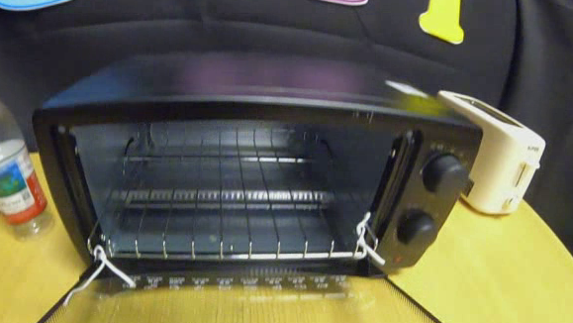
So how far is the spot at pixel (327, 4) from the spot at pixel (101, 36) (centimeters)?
Estimated: 43.5 centimeters.
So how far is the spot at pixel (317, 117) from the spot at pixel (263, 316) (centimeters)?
Estimated: 19.0 centimeters.
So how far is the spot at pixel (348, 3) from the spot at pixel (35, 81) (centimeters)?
Estimated: 64.9 centimeters.
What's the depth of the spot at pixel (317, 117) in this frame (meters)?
The depth is 0.205 meters.
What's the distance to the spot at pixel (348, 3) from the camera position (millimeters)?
Around 597 millimeters.
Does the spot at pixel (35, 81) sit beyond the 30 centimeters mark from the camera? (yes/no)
yes
